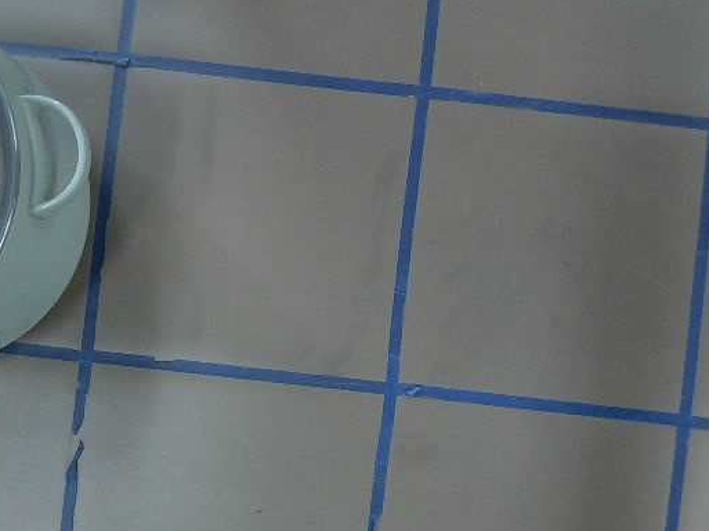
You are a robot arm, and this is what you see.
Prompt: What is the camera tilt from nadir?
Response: Around 6 degrees.

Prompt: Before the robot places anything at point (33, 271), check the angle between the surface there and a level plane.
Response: Around 88 degrees.

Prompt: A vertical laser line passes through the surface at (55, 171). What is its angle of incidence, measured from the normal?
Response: Around 77 degrees.

